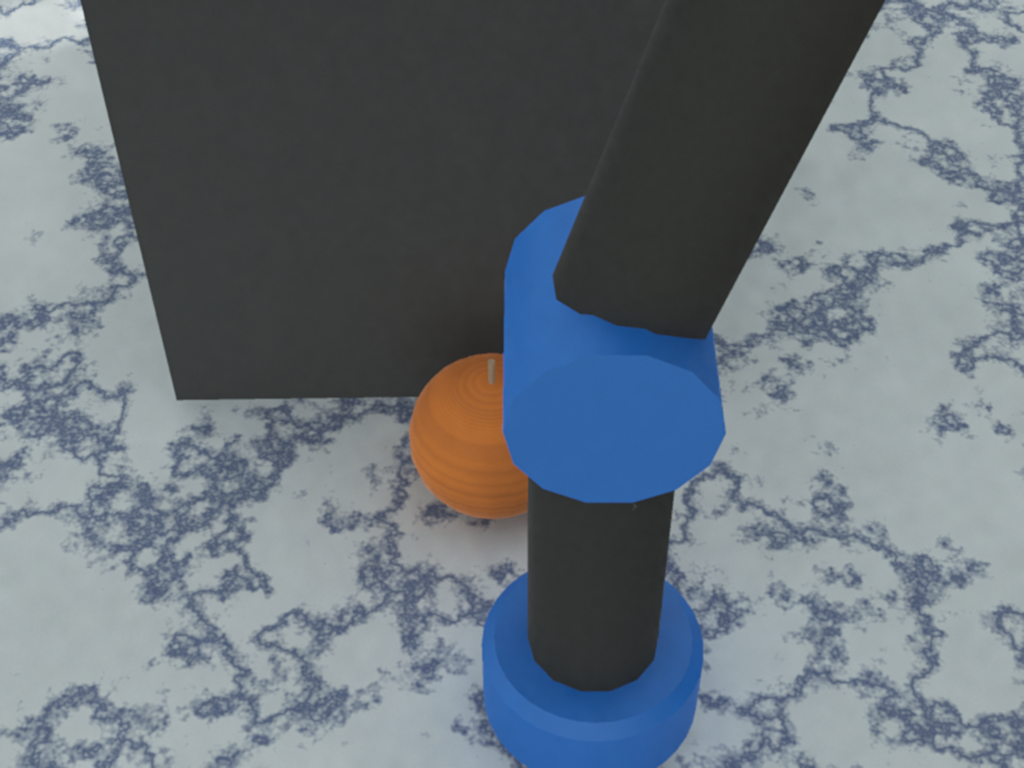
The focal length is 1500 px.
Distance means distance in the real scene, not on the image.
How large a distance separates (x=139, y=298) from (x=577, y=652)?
28.7cm

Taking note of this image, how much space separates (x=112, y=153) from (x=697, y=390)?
44.2 centimetres

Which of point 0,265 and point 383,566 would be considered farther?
point 0,265

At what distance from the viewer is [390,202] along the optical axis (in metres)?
0.528

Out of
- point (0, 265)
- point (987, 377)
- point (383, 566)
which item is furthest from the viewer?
point (0, 265)

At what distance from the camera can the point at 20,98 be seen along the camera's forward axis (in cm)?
74.3

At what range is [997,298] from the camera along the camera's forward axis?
2.091 feet

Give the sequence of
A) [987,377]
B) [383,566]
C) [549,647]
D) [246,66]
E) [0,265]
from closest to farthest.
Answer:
[549,647] → [246,66] → [383,566] → [987,377] → [0,265]

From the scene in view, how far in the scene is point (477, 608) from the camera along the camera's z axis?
20.74 inches

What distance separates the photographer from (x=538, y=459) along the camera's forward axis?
37.1 centimetres

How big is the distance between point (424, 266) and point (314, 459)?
8.9cm

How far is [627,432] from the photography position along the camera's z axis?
14.33 inches

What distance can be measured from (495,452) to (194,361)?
0.139 m

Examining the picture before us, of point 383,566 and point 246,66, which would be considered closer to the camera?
point 246,66

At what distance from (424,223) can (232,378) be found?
0.364 ft

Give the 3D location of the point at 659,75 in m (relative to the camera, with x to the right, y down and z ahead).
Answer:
(0.031, -0.065, 0.315)

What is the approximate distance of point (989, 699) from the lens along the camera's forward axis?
1.640 ft

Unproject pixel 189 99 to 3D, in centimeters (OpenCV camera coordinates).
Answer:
(-10.7, -9.4, 49.5)

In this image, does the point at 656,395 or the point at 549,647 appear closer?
the point at 656,395

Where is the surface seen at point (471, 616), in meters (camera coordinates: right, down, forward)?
(-0.014, 0.081, 0.525)

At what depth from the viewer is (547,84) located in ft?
1.618

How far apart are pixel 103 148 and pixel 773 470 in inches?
14.12

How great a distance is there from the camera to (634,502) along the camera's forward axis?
1.309 feet
